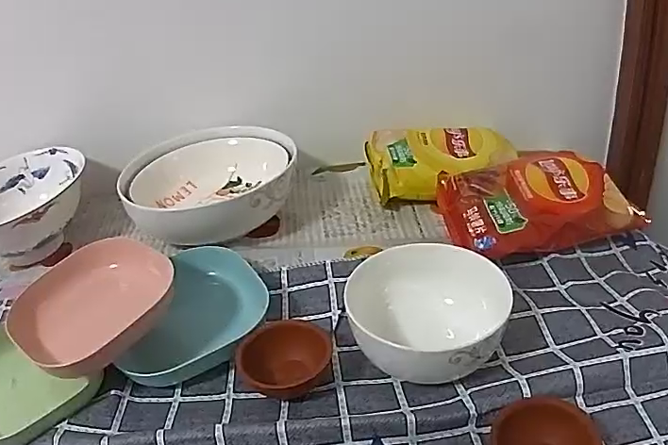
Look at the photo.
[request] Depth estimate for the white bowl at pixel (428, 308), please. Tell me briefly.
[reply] The camera sees the white bowl at pixel (428, 308) at a depth of 18.4 inches.
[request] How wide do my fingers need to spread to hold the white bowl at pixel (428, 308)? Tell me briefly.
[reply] The span of the white bowl at pixel (428, 308) from edge to edge is 4.7 inches.
